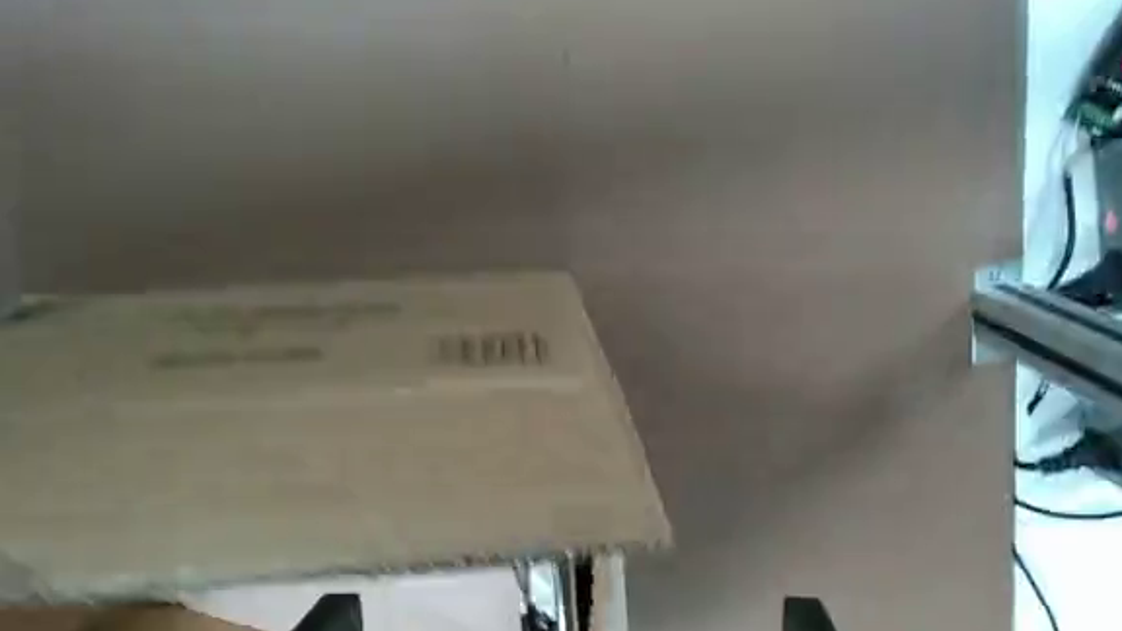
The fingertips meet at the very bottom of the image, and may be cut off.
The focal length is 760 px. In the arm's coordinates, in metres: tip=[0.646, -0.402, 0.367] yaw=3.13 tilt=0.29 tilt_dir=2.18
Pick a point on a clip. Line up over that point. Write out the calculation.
Clip: pixel (540, 600)
Spot straight below the gripper: (515, 248)
Error right in the image ≈ 0.000 m
Error up in the image ≈ -0.164 m
Image right, in the arm's axes = (cos(yaw), sin(yaw)) = (cos(3.13), sin(3.13)) = (-1.000, 0.012)
Image up, in the arm's axes = (-sin(yaw), cos(yaw)) = (-0.012, -1.000)
Move = error right · image right + error up · image up = 0.000 · (-1.000, 0.012) + (-0.164) · (-0.012, -1.000) = (0.002, 0.164) m
Goal = tip + move = (0.646, -0.402) + (0.002, 0.164) = (0.648, -0.238) m
Length of the move = √(0.002² + 0.164²) = 0.164 m
Lined up before moving (within 0.02 m)? 0.164 ≥ 0.02, so no
